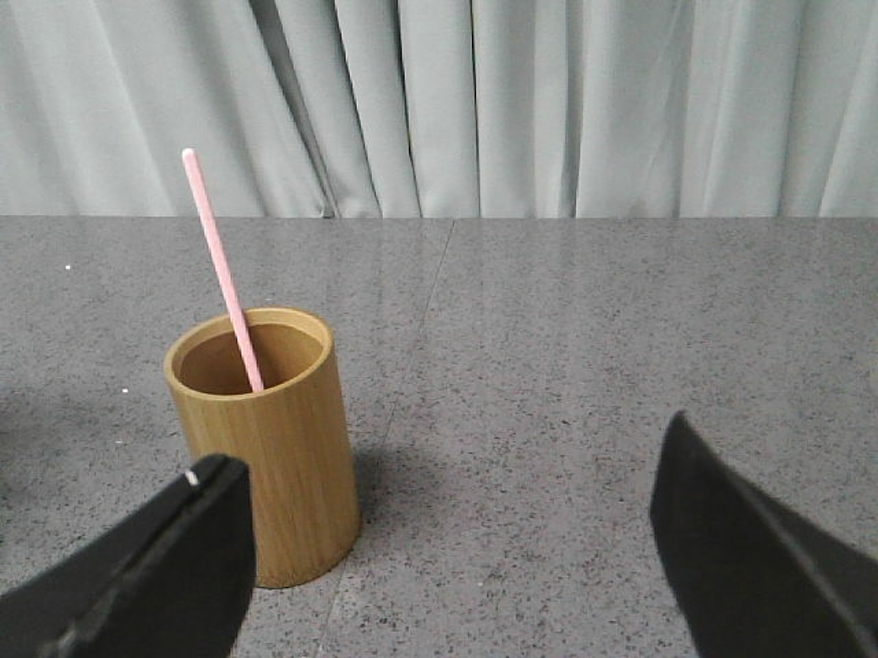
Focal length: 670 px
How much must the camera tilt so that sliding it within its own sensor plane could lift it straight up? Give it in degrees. 32
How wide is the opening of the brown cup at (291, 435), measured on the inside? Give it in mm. 78
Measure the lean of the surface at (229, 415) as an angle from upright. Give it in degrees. 1
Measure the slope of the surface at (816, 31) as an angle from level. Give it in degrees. 89
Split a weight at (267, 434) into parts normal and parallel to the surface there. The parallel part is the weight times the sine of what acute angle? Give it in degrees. 89
